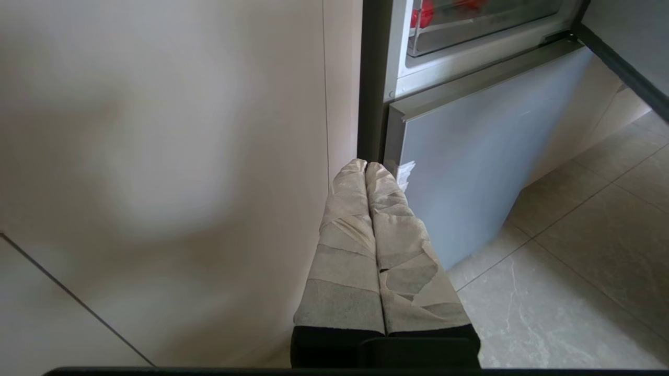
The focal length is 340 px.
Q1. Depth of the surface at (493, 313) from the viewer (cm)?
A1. 110.9 centimeters

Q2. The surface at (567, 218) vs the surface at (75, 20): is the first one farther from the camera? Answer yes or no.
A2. yes

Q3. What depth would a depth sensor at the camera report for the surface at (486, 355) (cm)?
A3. 101.7 centimeters

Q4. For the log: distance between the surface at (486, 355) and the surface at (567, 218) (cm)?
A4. 71.3 centimeters

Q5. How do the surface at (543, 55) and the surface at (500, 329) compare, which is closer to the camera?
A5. the surface at (543, 55)

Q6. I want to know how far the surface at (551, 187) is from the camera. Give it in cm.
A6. 148.3 centimeters

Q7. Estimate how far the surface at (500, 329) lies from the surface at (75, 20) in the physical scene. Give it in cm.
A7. 122.8 centimeters

